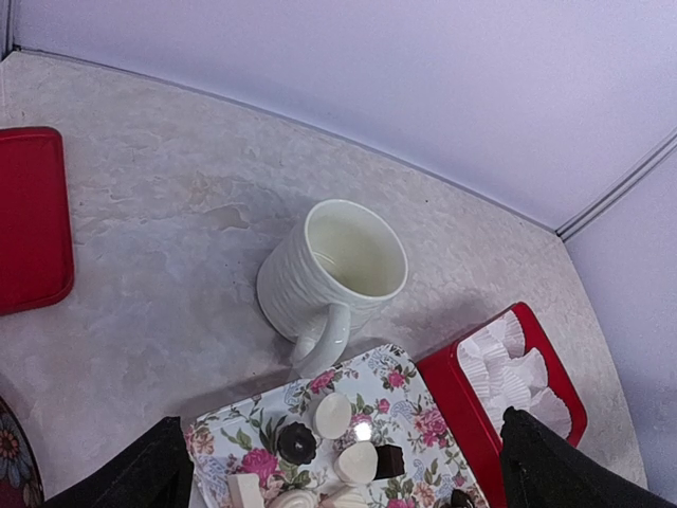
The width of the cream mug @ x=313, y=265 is 0.08 meters.
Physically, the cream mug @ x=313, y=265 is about 0.12 meters in length.
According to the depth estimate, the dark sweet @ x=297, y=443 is 0.23 meters from the camera.
